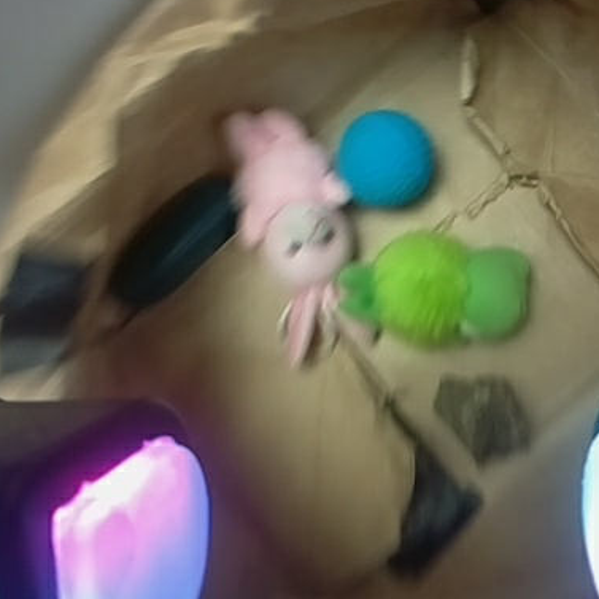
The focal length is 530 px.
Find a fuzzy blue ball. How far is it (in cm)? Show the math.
Pixel: (388, 154)
Edges: (337, 158), (434, 158)
Apparent size = 434 - 337 = 97 px
Physical size ≈ 4.0 cm
Distance = focal length × physical size / apparent size = 530 × 4.0 / 97 = 21.9 cm
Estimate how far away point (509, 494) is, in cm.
21.2
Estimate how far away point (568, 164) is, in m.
0.23
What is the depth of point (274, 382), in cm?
23.4
